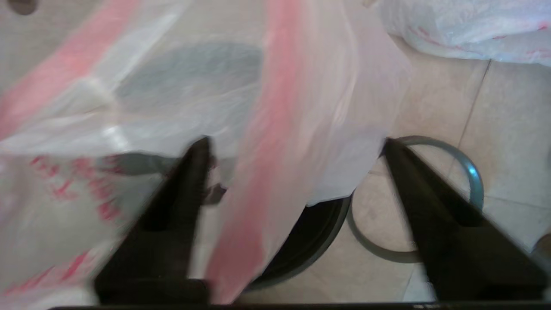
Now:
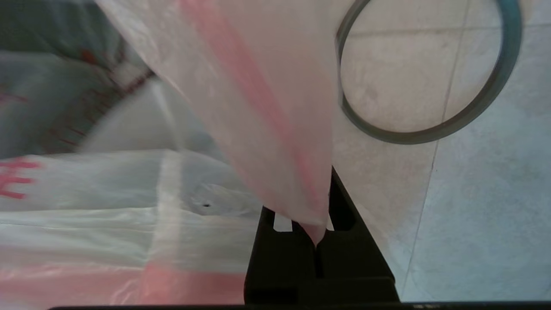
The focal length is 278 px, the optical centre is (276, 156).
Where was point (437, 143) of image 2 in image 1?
[415, 264]
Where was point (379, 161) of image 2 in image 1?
[367, 268]
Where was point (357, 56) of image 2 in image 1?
[367, 186]
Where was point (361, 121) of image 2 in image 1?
[360, 234]
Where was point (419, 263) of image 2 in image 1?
out of view
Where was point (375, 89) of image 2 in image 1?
[375, 212]
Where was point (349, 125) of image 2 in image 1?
[350, 234]
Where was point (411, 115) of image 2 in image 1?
[398, 238]
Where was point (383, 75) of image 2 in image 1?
[383, 204]
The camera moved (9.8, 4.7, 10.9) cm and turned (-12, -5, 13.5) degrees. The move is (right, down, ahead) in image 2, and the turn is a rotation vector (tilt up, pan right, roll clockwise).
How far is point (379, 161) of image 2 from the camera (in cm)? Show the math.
In image 1: (367, 268)
Lens distortion: small
With the camera's turn undone = (367, 268) rotated by (12, 5, -13.5) degrees = (406, 182)
Shift in x = 406 - 379 = 27 px
Pixels from centre = 406 - 276 = 130 px
Depth = (focal length × move right - pixels from centre × move ahead) / shift = (278 × 9.8 - 130 × 10.9) / 27 = (2724.4 - 1417) / 27 = 1307.4 / 27 = 48.4 cm
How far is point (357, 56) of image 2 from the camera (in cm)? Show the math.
In image 1: (367, 186)
Lens distortion: small
With the camera's turn undone = (367, 186) rotated by (12, 5, -13.5) degrees = (393, 102)
Shift in y = 102 - 56 = 46 px
Pixels from centre = 102 - 156 = -54 px
Depth = (focal length × move down - pixels from centre × move ahead) / shift = (278 × 4.7 - (-54) × 10.9) / 46 = (1306.6 - (-588.6)) / 46 = 1895.2 / 46 = 41.2 cm
